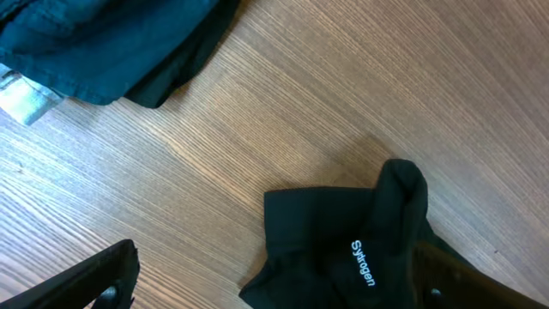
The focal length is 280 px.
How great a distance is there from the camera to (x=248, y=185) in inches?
11.93

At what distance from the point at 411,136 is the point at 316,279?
18.9 cm

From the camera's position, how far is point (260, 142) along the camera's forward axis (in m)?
0.294

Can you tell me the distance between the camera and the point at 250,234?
1.038 feet

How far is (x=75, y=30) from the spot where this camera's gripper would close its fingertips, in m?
0.185

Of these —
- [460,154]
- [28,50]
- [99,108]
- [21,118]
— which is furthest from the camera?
[460,154]

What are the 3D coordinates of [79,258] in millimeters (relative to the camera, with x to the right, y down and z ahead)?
(-213, 113, 300)

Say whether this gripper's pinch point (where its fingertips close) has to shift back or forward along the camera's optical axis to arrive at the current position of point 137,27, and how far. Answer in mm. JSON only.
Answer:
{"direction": "forward", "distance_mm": 108}

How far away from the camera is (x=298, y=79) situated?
11.17 inches

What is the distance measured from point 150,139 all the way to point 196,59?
0.093m

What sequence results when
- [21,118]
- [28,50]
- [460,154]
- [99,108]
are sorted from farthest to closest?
[460,154]
[99,108]
[21,118]
[28,50]

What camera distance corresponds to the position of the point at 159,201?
0.296 m

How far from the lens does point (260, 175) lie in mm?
302

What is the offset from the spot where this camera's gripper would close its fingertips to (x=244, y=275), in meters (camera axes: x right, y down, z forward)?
(-0.035, 0.109, 0.232)

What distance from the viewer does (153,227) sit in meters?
0.301

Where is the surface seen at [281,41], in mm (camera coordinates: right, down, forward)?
(7, -112, 274)

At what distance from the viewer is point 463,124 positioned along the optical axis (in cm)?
31.6

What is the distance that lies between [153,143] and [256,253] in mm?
167

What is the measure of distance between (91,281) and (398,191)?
0.920 feet

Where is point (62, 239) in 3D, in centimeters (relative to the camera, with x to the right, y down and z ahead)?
(-22.7, 9.0, 29.3)

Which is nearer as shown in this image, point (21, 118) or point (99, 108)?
point (21, 118)

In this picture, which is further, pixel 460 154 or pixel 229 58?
pixel 460 154

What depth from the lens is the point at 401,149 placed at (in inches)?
12.37

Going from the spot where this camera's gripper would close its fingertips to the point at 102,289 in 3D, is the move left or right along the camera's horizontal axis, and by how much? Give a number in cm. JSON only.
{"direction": "left", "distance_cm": 4.7}

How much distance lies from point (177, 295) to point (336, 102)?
285 mm

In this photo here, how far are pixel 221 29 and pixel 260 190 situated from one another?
16.5cm

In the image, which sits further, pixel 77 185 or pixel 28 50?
pixel 77 185
